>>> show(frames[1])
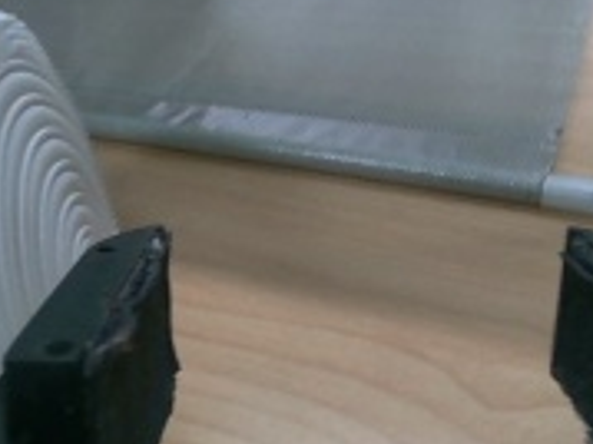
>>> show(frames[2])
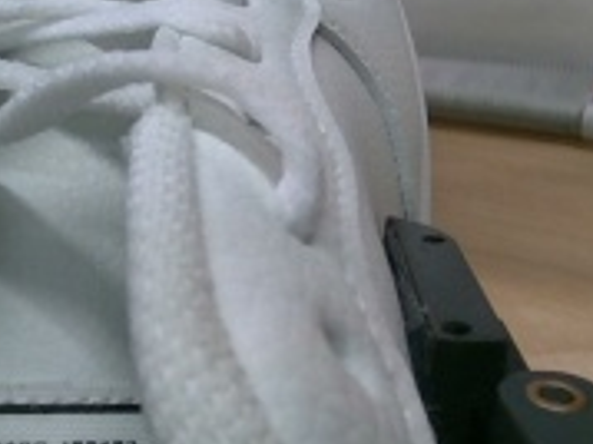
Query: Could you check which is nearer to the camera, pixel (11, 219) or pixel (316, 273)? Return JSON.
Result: {"value": "pixel (316, 273)"}
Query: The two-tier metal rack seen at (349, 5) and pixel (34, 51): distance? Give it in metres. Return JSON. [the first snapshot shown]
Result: {"value_m": 0.183}
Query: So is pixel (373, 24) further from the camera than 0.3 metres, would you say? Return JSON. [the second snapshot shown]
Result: {"value": false}
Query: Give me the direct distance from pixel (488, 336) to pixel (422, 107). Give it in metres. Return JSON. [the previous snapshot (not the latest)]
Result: {"value_m": 0.109}
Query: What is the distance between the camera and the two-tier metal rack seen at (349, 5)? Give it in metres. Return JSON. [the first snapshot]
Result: {"value_m": 0.348}
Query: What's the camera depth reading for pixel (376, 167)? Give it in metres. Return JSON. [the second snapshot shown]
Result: {"value_m": 0.124}
